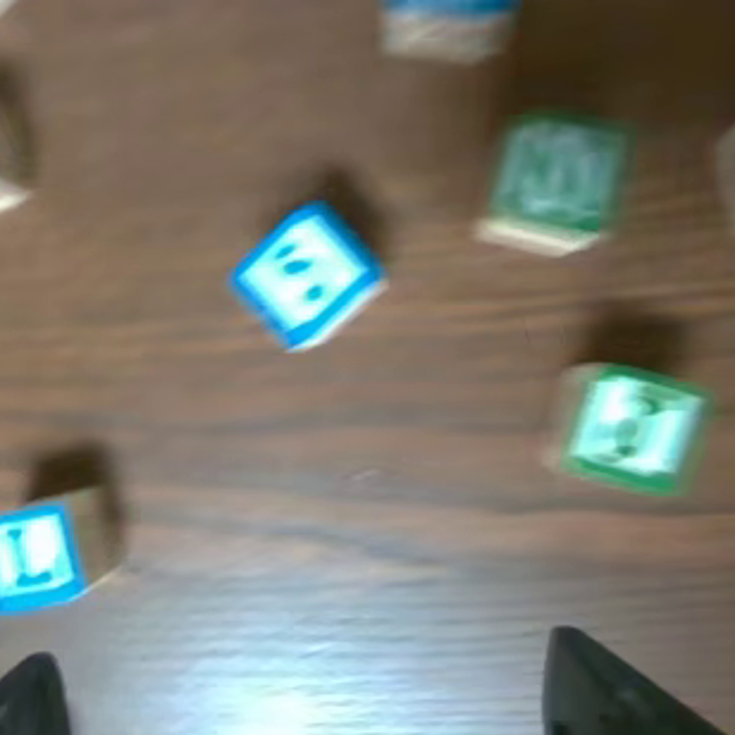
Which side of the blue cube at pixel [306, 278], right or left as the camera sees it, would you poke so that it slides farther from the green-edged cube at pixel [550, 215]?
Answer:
Right
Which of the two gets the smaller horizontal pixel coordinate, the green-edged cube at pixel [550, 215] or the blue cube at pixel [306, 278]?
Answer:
The blue cube
